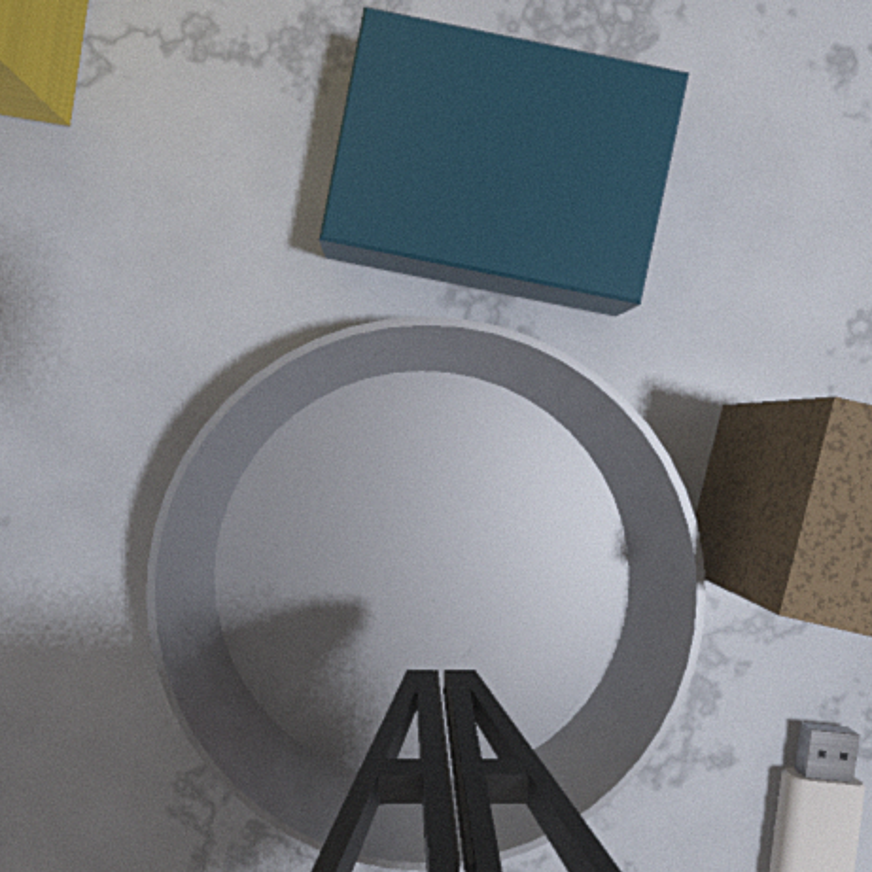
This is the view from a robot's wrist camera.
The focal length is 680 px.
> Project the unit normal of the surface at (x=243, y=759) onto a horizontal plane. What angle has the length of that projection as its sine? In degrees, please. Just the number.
66
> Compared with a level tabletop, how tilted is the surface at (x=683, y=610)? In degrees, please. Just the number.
67
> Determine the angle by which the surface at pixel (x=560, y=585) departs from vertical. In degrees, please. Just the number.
90
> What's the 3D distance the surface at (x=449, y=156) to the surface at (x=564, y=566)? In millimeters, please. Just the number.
97
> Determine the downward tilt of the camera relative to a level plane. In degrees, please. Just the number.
86
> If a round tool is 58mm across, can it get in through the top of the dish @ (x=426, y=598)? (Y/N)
Y.
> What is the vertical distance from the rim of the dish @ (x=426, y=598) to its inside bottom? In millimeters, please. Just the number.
18
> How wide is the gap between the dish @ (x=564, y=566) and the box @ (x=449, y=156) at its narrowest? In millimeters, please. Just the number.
12
